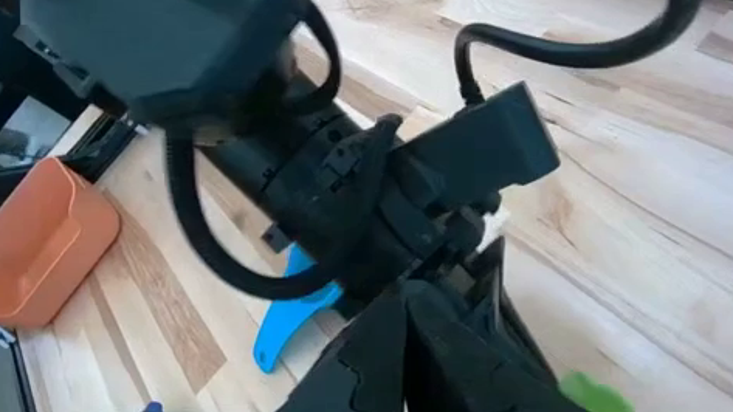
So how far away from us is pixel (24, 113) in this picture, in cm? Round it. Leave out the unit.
101
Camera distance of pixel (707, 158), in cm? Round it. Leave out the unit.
35
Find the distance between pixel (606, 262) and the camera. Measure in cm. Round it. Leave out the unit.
35
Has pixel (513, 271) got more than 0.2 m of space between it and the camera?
yes
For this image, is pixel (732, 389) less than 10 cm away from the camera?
no
